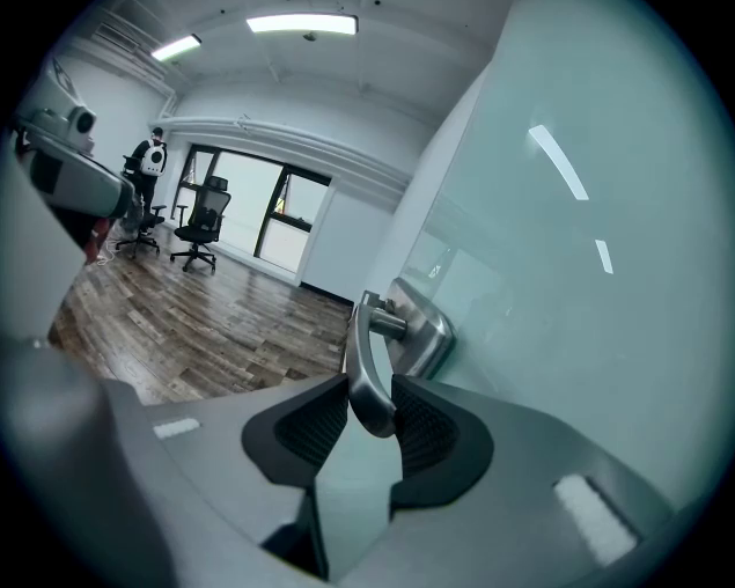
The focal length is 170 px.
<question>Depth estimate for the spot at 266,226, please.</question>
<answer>approx. 2.33 metres</answer>
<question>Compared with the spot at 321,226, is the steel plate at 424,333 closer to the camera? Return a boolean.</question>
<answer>true</answer>
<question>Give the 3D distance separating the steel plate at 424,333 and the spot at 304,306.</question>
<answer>approx. 2.12 metres</answer>
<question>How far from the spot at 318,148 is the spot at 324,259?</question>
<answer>approx. 1.49 metres</answer>
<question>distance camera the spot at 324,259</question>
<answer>approx. 2.37 metres</answer>
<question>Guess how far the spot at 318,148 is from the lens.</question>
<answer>approx. 1.79 metres</answer>
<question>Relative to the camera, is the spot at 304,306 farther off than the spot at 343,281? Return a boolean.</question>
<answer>false</answer>
